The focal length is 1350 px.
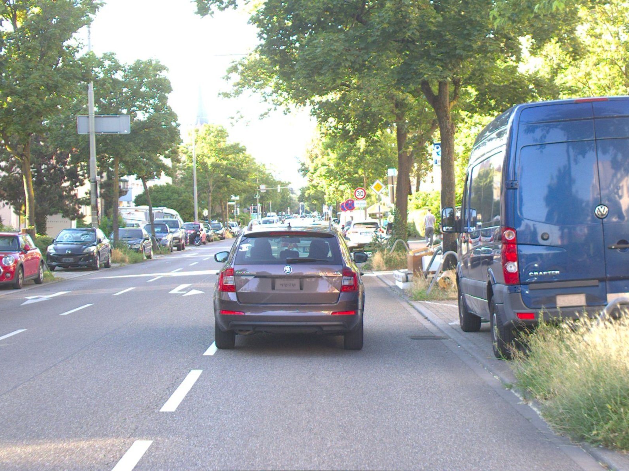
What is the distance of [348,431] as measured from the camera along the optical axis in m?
9.83

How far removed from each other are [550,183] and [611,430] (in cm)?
470

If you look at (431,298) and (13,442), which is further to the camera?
(431,298)

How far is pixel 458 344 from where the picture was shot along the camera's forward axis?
54.9 ft

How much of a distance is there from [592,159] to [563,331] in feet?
6.62

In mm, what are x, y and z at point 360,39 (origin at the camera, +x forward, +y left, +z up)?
(24642, -847, 3559)

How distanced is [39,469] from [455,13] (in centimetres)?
1941

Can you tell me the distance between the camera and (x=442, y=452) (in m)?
9.12

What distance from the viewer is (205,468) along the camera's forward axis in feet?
27.2

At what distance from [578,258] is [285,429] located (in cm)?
444

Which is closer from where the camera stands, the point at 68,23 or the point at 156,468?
the point at 156,468

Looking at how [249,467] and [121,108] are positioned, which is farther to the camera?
[121,108]

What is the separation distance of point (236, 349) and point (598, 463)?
23.2ft

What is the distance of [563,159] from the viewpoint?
1318 cm

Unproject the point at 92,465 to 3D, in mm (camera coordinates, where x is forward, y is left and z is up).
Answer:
(8344, 1374, -1420)

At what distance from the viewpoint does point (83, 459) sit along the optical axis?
851 cm

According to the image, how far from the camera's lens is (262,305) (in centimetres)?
1449

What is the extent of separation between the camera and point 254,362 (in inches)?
568

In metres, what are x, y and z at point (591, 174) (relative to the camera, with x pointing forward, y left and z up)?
(13.14, -2.70, 0.60)

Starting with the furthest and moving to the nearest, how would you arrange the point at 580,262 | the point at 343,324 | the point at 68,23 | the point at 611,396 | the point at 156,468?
1. the point at 68,23
2. the point at 343,324
3. the point at 580,262
4. the point at 611,396
5. the point at 156,468

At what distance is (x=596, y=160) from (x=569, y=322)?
5.98ft

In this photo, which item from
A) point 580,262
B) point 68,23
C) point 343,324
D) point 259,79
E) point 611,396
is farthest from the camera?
point 259,79

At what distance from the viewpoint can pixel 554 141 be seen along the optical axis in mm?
13173
